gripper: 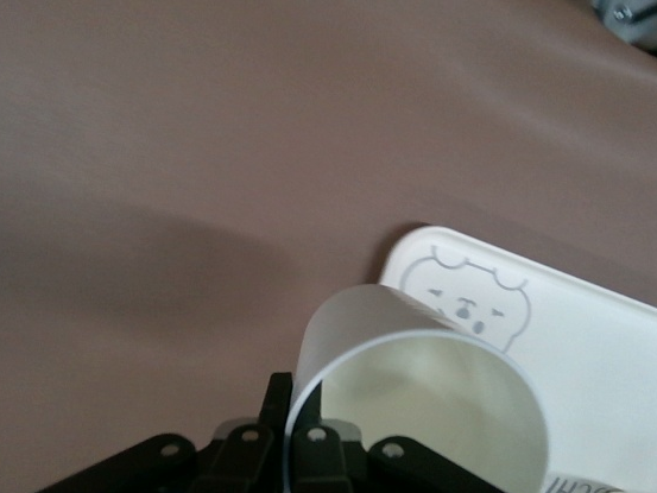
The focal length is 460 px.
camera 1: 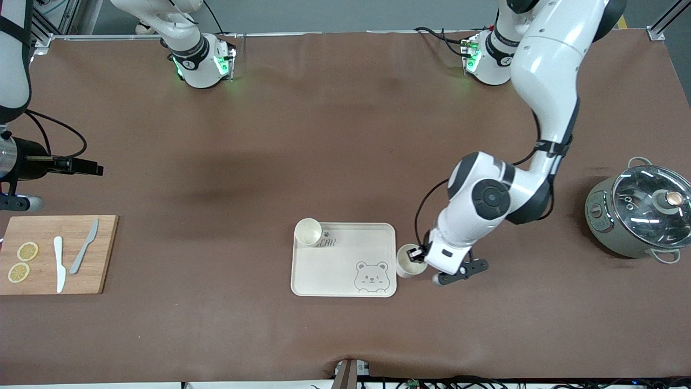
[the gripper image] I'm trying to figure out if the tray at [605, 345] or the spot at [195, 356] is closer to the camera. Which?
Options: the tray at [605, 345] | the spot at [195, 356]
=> the spot at [195, 356]
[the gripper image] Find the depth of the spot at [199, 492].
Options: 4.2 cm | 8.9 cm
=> 8.9 cm
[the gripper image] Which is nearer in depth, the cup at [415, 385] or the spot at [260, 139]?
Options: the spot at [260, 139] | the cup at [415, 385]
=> the cup at [415, 385]
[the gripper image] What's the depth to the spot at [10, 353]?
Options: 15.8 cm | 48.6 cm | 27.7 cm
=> 27.7 cm
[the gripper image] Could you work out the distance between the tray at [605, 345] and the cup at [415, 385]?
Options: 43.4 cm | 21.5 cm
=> 21.5 cm
